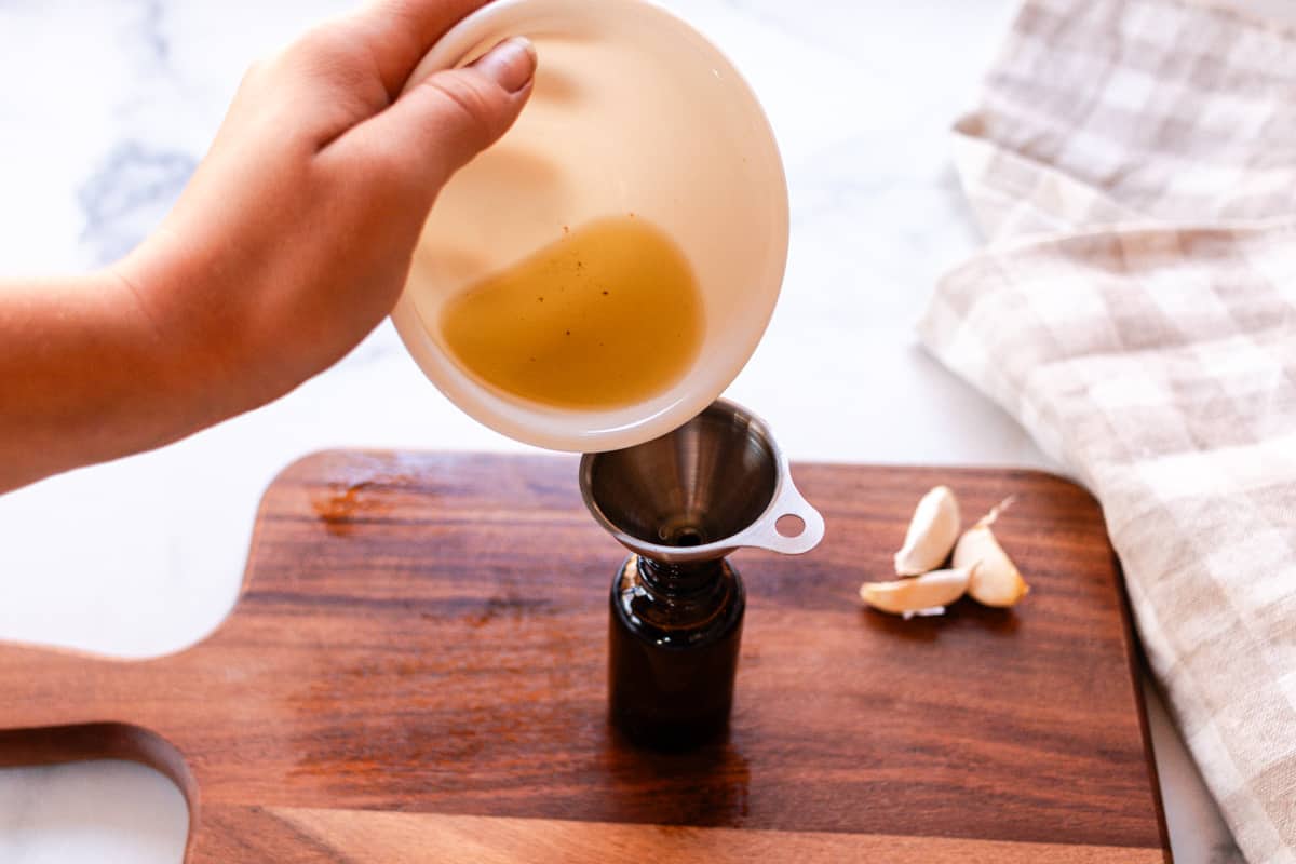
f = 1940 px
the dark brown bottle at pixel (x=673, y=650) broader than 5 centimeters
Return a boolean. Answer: false
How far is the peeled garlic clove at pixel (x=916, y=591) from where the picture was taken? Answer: It's about 57.5 centimeters away.
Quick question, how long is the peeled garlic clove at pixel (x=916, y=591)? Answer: Around 3.1 centimeters, longest side.
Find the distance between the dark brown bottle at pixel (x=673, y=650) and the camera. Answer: 51.3 centimeters or so.
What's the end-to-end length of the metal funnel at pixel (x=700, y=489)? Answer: Probably 6.3 centimeters.
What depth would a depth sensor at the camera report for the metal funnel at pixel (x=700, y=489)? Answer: Around 52.7 centimeters.
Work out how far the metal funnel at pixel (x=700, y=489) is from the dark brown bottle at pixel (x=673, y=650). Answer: It comes to 4.5 centimeters.
